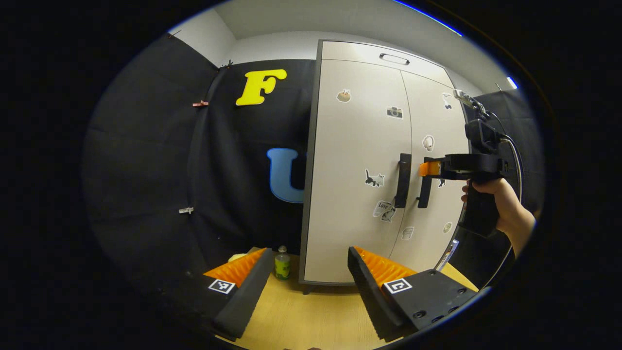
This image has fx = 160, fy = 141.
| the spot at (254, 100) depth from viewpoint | 0.739 m |
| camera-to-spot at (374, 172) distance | 0.356 m |
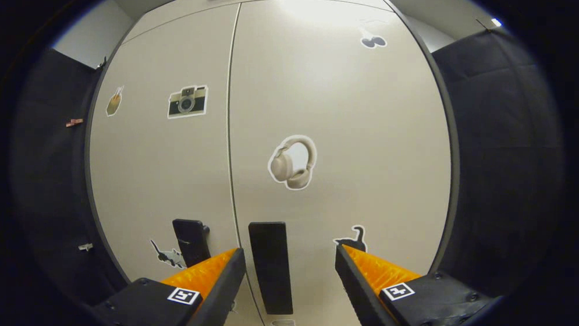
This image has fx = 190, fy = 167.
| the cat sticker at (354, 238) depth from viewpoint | 0.167 m |
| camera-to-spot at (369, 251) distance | 0.167 m |
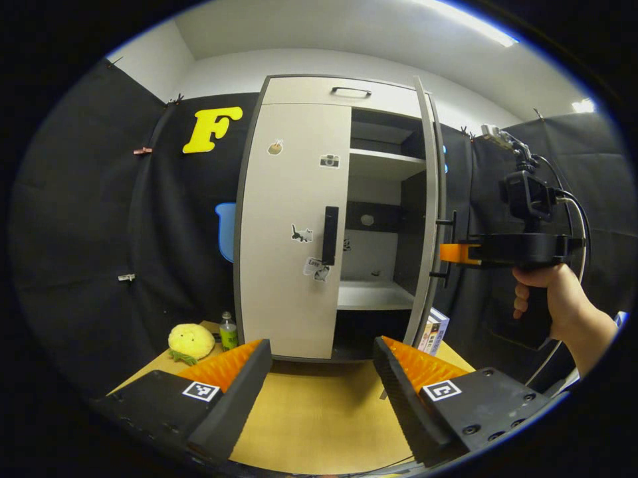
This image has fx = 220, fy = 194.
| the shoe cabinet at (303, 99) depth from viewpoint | 0.474 m |
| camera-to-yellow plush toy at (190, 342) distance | 0.581 m |
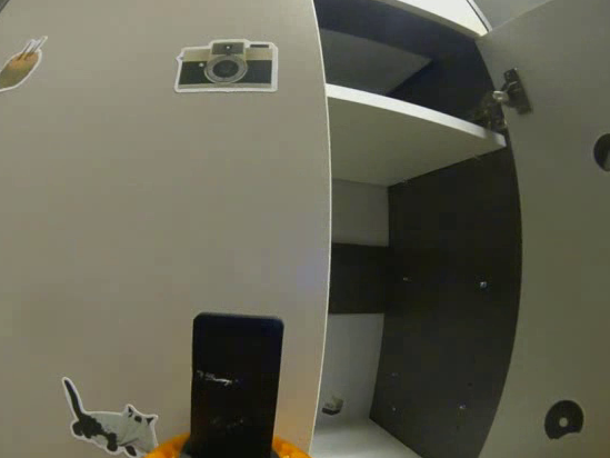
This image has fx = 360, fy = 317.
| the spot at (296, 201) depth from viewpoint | 0.181 m |
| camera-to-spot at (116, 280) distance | 0.157 m |
